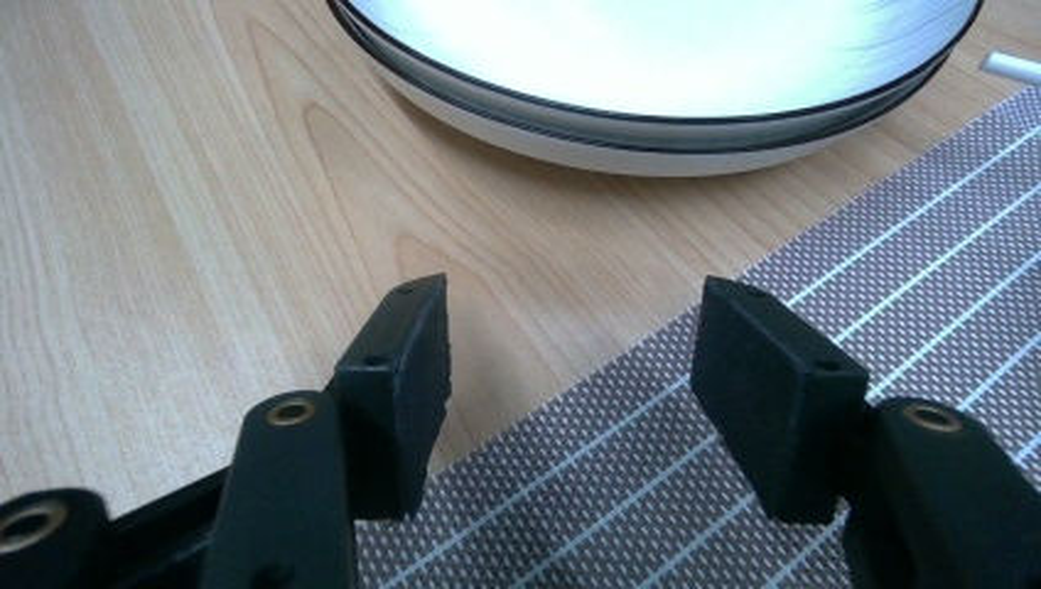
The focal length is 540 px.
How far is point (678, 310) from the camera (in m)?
0.13
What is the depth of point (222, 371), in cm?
11.6
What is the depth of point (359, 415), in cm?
6.7
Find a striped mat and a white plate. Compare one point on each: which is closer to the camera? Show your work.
Striped mat: at (651, 447), depth ≈ 10.9 cm
White plate: at (664, 74), depth ≈ 15.7 cm
Compare the depths: 10.9 < 15.7
Closer: striped mat
